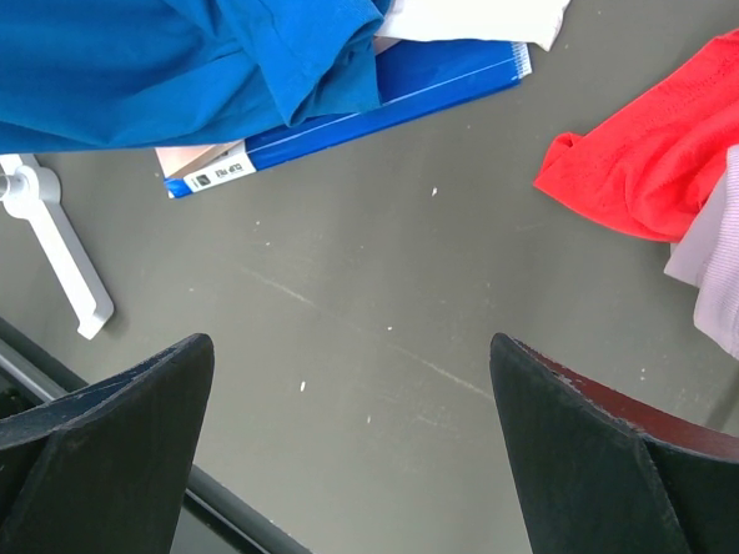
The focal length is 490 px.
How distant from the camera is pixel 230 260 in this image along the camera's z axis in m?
0.432

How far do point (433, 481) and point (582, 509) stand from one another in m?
0.286

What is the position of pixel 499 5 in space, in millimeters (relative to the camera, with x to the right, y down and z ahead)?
(87, -181, 324)

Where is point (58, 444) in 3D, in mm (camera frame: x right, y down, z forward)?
(-46, 25, 71)

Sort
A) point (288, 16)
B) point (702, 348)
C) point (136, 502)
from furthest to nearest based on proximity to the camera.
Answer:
point (288, 16), point (702, 348), point (136, 502)

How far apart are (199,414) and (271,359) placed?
28.3 cm

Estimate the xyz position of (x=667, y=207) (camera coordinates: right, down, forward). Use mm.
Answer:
(170, -39, 278)

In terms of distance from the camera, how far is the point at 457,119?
1.171ft

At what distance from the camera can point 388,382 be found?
1.217 feet

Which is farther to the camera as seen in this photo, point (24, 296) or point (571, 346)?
point (24, 296)

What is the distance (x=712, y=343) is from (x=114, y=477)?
1.064ft

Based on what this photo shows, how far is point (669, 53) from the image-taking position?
1.001 ft

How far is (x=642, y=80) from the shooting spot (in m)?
0.311

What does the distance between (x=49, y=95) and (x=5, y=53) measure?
0.030m

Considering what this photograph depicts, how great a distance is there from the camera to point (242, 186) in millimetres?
429

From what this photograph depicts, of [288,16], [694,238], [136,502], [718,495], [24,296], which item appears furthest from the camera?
[24,296]

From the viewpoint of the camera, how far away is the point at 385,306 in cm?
37.4

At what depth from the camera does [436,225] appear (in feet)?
1.183

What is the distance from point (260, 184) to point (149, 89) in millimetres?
111

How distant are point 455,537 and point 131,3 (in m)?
0.448

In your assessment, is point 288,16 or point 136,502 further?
point 288,16

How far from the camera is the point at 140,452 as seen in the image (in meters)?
0.098

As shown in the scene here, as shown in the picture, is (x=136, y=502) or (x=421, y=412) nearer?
(x=136, y=502)
